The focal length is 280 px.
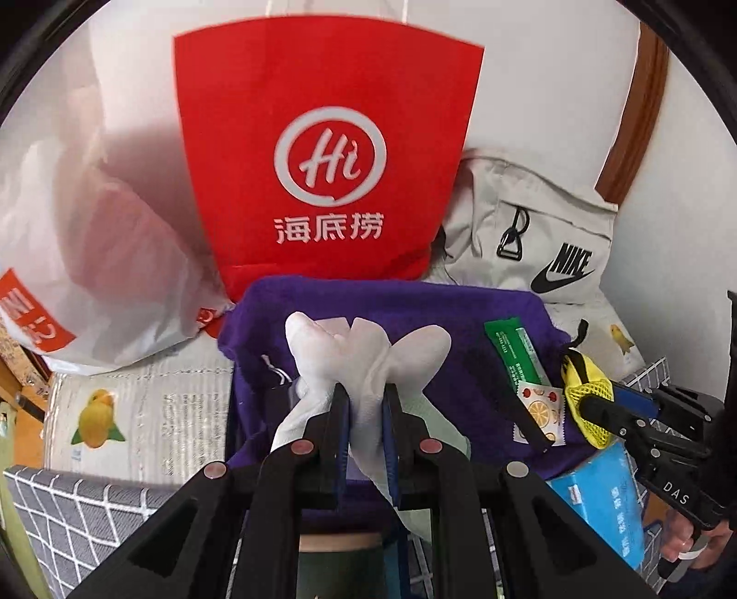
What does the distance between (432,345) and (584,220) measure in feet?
1.176

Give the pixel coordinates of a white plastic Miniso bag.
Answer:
(83, 258)

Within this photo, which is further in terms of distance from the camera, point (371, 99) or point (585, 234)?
point (585, 234)

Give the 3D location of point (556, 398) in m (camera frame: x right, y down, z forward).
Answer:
(0.206, 0.084, 0.244)

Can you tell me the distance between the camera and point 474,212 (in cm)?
28.7

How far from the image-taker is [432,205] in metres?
0.244

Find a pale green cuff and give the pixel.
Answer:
(435, 431)

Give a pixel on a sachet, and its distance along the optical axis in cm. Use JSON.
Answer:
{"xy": [539, 406], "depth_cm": 24.0}

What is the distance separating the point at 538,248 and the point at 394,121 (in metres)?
0.225

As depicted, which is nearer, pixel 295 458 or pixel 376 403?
pixel 295 458

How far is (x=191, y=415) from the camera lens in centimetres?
20.9

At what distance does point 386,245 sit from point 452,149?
0.114 meters

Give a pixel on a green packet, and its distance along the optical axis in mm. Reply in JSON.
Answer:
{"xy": [516, 350], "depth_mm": 284}

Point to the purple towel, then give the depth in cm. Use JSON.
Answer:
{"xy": [415, 309], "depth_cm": 29.9}

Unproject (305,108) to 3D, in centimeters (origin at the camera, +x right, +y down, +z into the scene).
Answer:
(-4.1, -14.6, 15.3)

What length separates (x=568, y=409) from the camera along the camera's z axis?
0.236 metres

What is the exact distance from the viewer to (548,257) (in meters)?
0.289

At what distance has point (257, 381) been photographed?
212mm

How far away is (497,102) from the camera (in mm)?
274

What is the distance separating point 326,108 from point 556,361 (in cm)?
32.8

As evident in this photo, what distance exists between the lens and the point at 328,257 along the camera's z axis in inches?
10.53

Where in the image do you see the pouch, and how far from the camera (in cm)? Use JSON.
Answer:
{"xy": [587, 396], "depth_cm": 13.7}

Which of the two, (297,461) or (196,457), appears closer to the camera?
(297,461)
